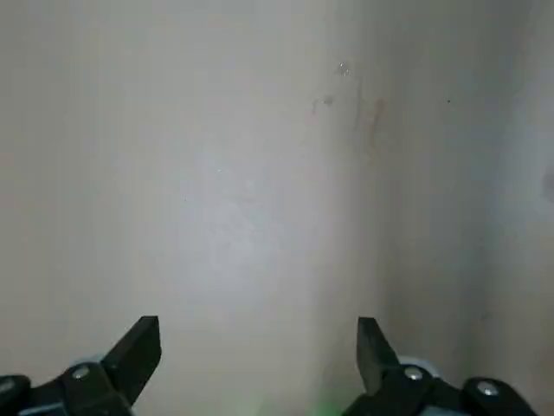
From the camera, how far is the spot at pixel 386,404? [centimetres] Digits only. 8.1
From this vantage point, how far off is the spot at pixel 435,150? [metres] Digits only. 0.550
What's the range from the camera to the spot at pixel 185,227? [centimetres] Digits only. 60.1
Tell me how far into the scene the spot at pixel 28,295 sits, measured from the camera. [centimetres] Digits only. 64.8
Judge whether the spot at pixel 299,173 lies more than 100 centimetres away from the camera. No
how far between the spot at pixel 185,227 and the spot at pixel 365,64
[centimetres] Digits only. 40.6
